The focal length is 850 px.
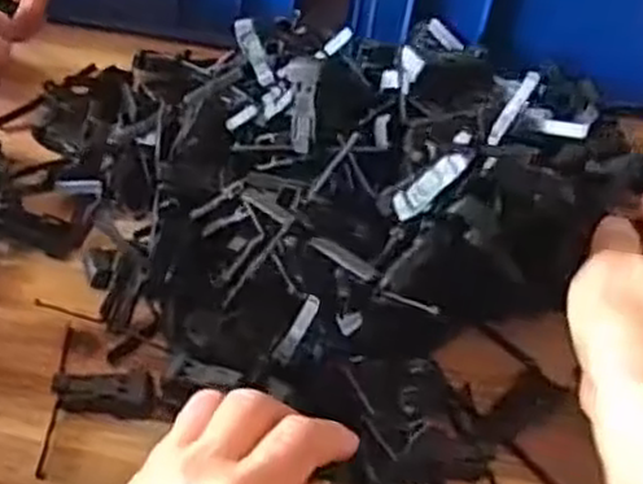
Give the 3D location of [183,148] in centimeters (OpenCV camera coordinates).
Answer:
(-8.1, -5.4, 48.2)

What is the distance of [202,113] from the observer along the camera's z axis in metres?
0.486

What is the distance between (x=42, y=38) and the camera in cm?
65.0

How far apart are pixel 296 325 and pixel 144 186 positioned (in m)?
0.154

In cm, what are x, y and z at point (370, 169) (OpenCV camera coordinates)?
(2.3, -3.8, 44.7)

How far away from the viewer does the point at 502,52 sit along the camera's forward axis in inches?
24.00

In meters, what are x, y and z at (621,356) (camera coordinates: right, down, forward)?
(0.117, 0.045, 0.372)

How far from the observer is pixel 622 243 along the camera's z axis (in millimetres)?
439

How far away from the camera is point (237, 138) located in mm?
477

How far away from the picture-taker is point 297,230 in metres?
0.395

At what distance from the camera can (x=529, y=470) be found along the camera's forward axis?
41.5 cm

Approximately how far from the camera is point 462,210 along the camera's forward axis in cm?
38.8

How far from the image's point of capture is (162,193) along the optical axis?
465 mm
